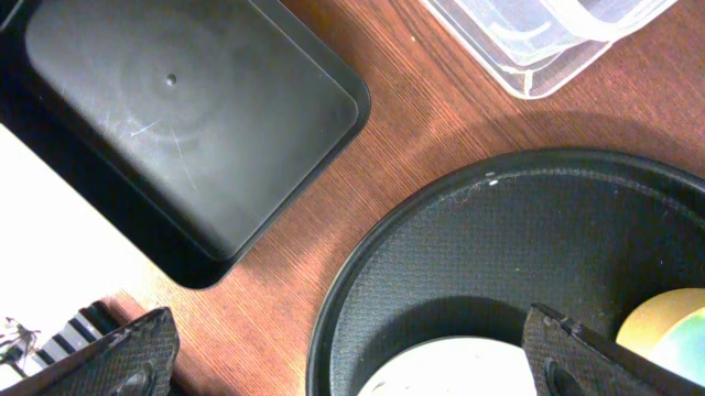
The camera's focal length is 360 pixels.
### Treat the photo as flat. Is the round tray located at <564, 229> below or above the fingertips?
above

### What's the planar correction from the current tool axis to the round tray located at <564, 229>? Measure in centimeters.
15.6 centimetres right and 6.4 centimetres down

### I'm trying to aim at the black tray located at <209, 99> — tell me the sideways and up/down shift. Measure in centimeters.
10.9 centimetres left and 2.1 centimetres up

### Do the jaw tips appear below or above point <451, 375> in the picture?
above

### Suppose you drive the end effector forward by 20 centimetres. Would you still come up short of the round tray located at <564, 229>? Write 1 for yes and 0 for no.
0

